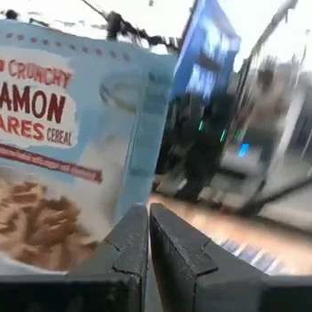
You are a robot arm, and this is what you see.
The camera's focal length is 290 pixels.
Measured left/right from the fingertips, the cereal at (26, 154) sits 3.9 inches left.
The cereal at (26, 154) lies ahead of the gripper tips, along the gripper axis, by 6.4 inches.
